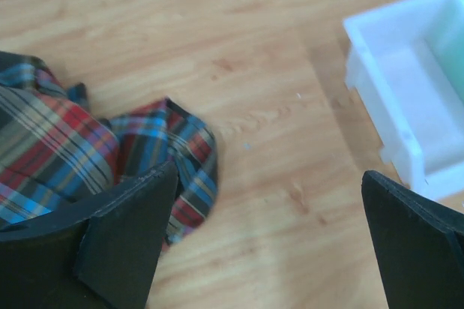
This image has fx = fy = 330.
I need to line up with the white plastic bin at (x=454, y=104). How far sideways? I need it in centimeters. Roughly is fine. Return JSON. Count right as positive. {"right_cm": 20}
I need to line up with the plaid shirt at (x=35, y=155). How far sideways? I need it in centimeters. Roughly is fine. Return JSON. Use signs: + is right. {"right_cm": -19}
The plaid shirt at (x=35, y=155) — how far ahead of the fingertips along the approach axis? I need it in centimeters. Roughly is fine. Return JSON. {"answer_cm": 7}
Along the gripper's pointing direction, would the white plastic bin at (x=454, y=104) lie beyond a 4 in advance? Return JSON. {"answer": true}
